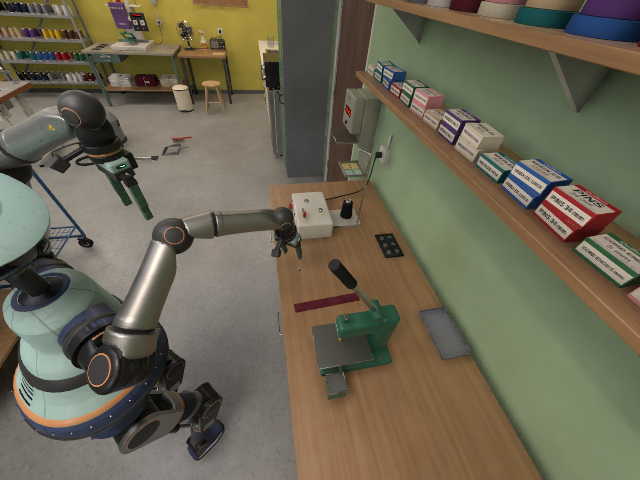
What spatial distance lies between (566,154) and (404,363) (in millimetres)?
778

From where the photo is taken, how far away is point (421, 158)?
1.20 meters

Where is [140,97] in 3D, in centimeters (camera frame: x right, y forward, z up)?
(-338.5, 492.0, 268.7)

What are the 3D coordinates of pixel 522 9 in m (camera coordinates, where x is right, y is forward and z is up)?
(0.406, 0.523, 0.462)

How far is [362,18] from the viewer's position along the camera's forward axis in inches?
69.07

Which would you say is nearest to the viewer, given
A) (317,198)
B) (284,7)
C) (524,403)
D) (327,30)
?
(524,403)

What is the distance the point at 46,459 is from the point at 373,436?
1740mm

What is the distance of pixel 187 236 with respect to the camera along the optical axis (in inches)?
23.97

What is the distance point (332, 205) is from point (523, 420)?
1.21m

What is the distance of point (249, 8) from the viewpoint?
4.53 metres

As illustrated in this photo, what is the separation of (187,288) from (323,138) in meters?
2.13

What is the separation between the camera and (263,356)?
1.76 metres

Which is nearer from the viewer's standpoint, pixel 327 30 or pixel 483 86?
pixel 483 86

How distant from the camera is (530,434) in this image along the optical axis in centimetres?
78.7

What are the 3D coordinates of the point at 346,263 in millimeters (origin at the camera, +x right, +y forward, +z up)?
(128, 1256, -113)

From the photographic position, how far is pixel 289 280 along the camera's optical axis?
45.92 inches

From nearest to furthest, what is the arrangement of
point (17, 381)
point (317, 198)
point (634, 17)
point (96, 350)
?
point (634, 17) < point (96, 350) < point (17, 381) < point (317, 198)

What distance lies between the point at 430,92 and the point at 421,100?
0.124ft

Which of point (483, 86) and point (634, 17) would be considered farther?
point (483, 86)

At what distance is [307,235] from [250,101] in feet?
15.88

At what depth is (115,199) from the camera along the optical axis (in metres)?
2.81

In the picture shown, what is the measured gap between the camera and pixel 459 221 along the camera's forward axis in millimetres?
999

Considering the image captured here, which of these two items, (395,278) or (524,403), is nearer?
(524,403)
